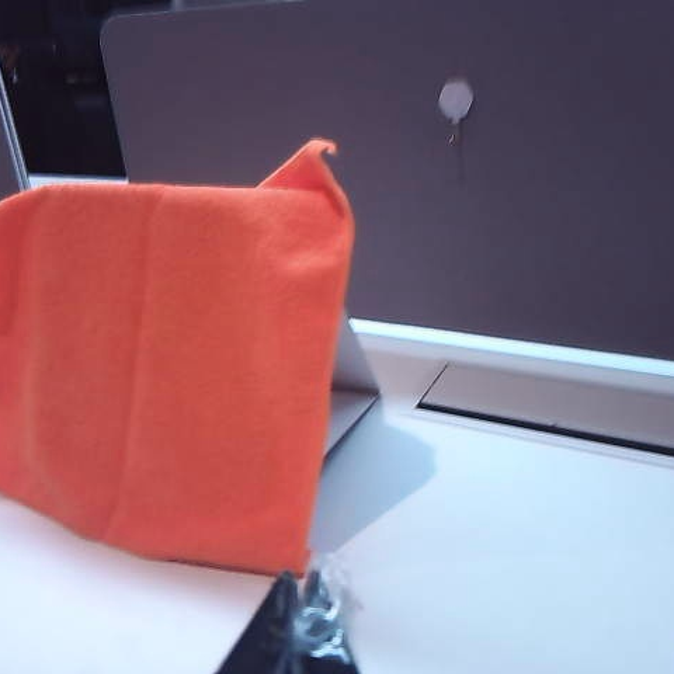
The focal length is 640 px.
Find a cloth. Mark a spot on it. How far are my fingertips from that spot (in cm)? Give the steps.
Where the fingertips would meet: pixel (303, 583), depth ≈ 9.6 cm
Cloth: pixel (157, 365), depth ≈ 42.4 cm
Forward = object depth - fingertip depth = 42.4 - 9.6 = 32.8 cm
Right of the fingertips ≈ -12.7 cm
Down from the fingertips ≈ -1.7 cm
Total distance = √(forward² + right² + down²) = √(32.8² + (-12.7)² + (-1.7)²) = 35.2 cm
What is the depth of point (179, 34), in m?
0.671
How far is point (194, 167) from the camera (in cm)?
73.4
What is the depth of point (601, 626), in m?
0.357
